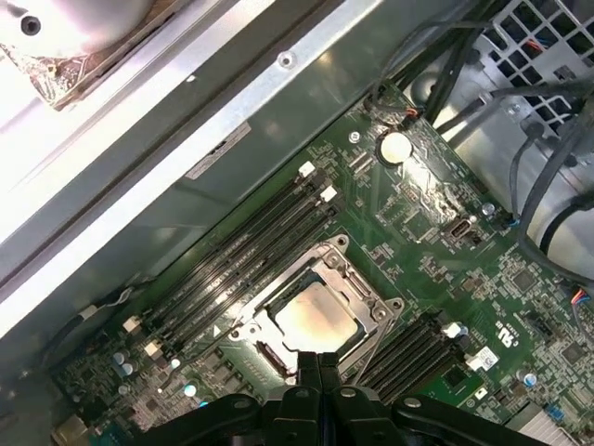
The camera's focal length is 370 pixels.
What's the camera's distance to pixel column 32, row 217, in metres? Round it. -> 0.10 metres.
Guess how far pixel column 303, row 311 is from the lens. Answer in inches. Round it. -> 9 inches.
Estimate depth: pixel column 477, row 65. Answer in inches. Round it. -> 10 inches.
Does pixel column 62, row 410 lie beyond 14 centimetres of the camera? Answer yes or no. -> Yes.
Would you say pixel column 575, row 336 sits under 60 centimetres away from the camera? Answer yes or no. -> Yes.
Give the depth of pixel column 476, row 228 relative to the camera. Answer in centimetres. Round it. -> 24 centimetres.
